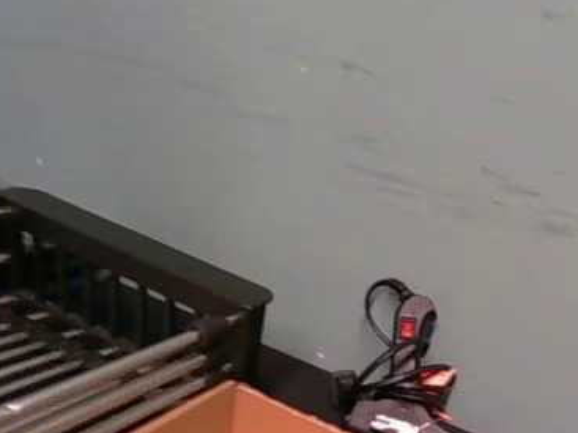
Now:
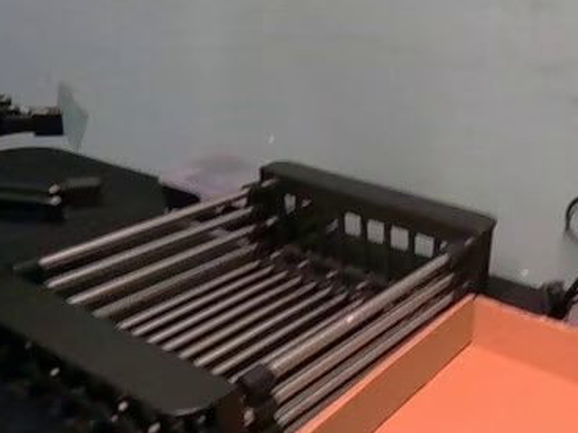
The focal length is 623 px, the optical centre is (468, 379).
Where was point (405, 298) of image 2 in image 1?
[137, 376]
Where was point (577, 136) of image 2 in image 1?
[382, 216]
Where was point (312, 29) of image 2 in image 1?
[95, 46]
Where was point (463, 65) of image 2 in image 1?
[265, 119]
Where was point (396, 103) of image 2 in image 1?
[187, 147]
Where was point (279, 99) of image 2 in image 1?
[50, 119]
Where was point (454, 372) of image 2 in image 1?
out of view
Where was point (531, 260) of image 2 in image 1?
[328, 342]
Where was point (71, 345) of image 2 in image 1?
out of view
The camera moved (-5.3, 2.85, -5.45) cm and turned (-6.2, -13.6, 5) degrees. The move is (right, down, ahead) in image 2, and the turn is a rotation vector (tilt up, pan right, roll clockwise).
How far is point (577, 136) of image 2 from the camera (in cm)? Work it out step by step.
Match in image 1: (382, 216)
Lens distortion: small
With the camera's turn undone = (382, 216) rotated by (6.2, 13.6, -5) degrees = (513, 145)
Shift in x = 513 - 577 = -64 px
Pixels from centre = 513 - 468 = 45 px
Depth = (focal length × move right - pixels from centre × move ahead) / shift = (623 × (-5.3) - 45 × (-5.45)) / (-64) = (-3301.9 - (-245.25)) / (-64) = -3056.65 / (-64) = 47.8 cm
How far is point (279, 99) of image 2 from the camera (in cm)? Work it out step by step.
Match in image 1: (50, 119)
Lens distortion: too large to triangulate
Estimated depth ≈ 60.5 cm
